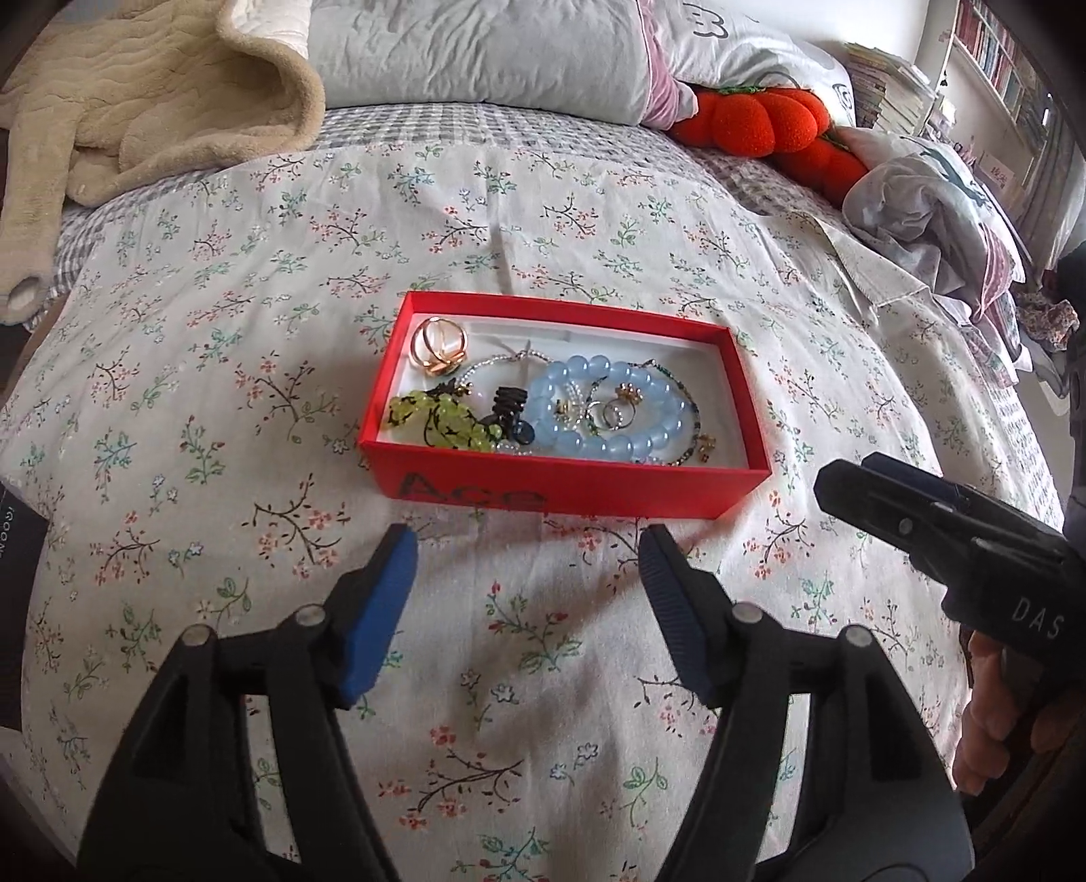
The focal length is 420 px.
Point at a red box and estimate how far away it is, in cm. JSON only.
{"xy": [556, 485], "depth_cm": 17.6}
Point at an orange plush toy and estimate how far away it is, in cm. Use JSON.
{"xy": [748, 121], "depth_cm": 51.4}
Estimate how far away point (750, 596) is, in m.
0.188
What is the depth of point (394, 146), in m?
0.344
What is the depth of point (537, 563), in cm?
18.8
